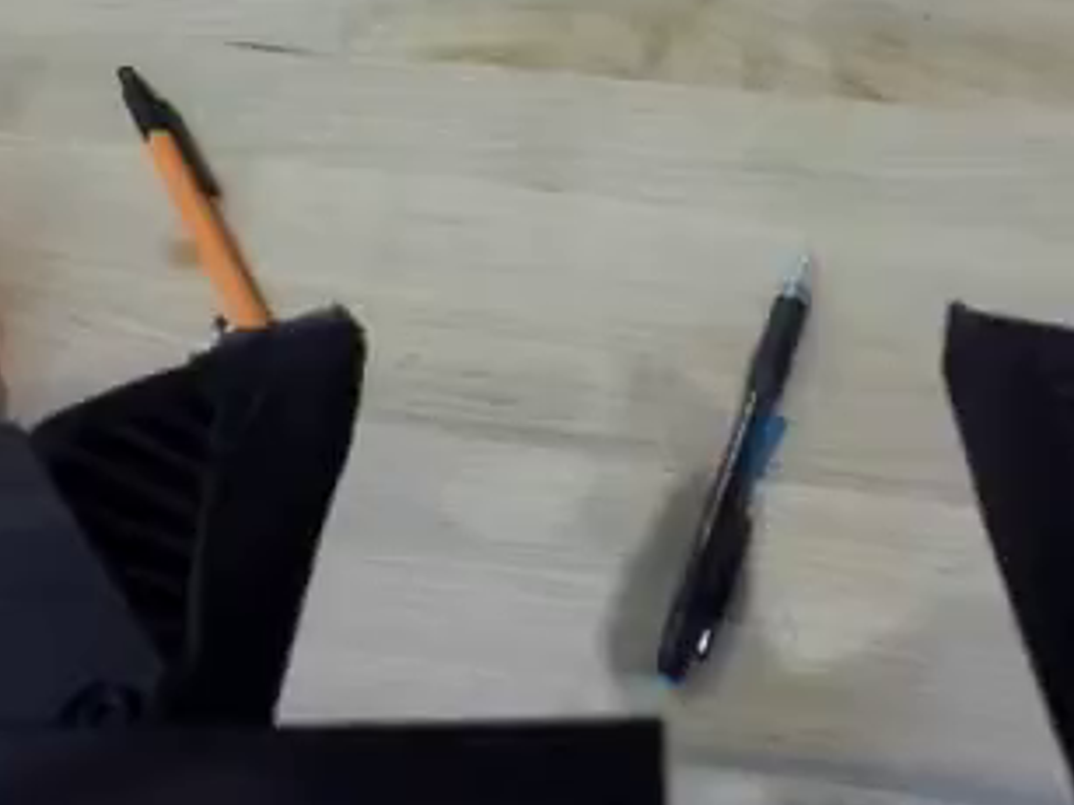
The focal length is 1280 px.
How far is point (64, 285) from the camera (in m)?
0.47
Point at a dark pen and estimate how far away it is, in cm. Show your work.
Location: (732, 474)
Edges: (675, 684), (811, 276)
Apparent span = √((811 − 675)² + (684 − 276)²) = 430 px
Real span ≈ 13.8 cm
Distance = focal length × real span ÷ apparent span = 1280 × 13.8 ÷ 430 = 41.1 cm
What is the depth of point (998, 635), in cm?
39.5
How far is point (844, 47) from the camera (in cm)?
45.9
